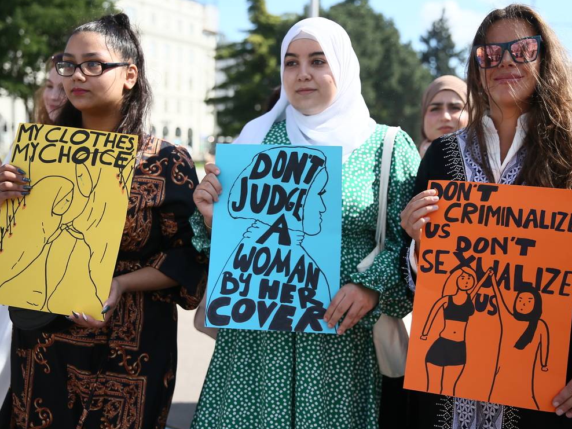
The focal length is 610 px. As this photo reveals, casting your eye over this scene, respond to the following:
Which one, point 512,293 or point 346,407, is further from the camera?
point 346,407

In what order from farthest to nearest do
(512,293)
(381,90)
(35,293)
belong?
(381,90)
(35,293)
(512,293)

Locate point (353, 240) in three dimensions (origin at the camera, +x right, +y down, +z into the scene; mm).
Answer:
(243, 94, 2171)

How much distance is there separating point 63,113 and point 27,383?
41.1 inches

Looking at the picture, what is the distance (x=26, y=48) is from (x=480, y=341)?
85.6 feet

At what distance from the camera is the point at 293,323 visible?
6.60 ft

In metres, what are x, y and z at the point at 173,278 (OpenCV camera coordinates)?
(-0.40, 0.23, 2.20)

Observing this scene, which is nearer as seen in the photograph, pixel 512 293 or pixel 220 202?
pixel 512 293

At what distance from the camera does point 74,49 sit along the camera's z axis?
2.19 meters

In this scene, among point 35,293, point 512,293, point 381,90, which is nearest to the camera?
point 512,293

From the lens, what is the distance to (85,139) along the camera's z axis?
2150 millimetres

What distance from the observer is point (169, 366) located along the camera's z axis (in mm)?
2311

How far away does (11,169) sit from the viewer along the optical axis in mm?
2155

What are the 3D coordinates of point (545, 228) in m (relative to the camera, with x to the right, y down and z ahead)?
(0.75, 0.04, 1.72)

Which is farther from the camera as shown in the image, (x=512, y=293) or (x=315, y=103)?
(x=315, y=103)

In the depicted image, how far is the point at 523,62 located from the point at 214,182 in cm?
108

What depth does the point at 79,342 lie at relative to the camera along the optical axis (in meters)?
2.21

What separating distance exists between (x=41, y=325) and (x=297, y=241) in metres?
0.91

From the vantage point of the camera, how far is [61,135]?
2161mm

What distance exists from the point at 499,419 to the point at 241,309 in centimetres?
89

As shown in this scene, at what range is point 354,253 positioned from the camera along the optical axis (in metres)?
2.15

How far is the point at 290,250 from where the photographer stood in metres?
2.05

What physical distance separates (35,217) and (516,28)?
1719mm
